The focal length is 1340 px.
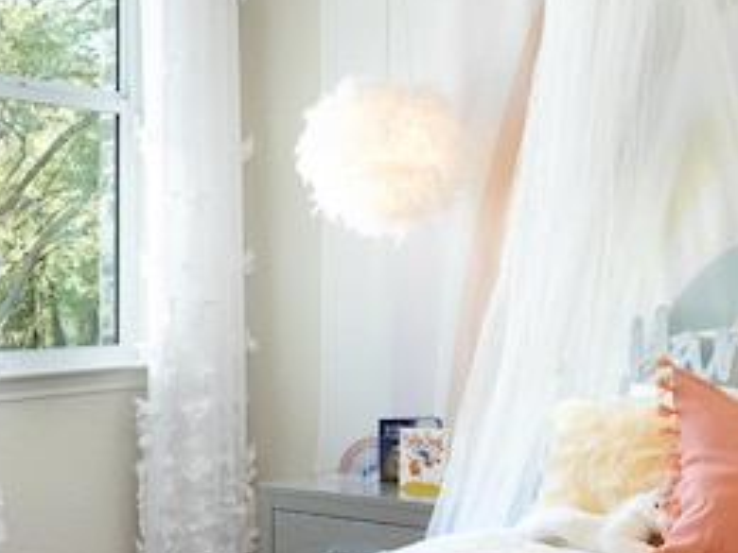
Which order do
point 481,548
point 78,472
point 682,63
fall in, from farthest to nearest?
1. point 78,472
2. point 682,63
3. point 481,548

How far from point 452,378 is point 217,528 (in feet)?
3.00

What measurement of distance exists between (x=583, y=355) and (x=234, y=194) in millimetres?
1586

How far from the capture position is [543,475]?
10.4ft

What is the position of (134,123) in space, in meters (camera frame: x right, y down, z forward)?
(-0.74, -0.49, 4.33)

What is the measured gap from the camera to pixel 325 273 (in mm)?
4476

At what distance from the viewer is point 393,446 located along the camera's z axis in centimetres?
395

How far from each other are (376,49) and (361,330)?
3.01 feet

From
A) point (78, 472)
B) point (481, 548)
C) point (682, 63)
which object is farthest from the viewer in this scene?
point (78, 472)

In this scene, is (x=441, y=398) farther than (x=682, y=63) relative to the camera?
Yes

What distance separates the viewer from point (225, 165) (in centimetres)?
443

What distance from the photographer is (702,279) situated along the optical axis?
11.6 feet

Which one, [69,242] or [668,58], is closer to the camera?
[668,58]

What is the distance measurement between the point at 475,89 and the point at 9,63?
1389 mm

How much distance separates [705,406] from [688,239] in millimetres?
822

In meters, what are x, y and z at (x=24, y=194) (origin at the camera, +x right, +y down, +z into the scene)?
(-1.03, -0.25, 4.09)

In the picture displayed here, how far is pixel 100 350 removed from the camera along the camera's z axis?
427 cm

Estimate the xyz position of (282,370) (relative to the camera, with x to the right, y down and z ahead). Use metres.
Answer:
(-0.29, 0.32, 4.58)

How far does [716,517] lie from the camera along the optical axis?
2676 mm

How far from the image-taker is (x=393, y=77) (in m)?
4.32

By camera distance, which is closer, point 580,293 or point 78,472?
point 580,293

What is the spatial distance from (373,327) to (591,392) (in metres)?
1.20

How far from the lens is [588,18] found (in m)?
3.22
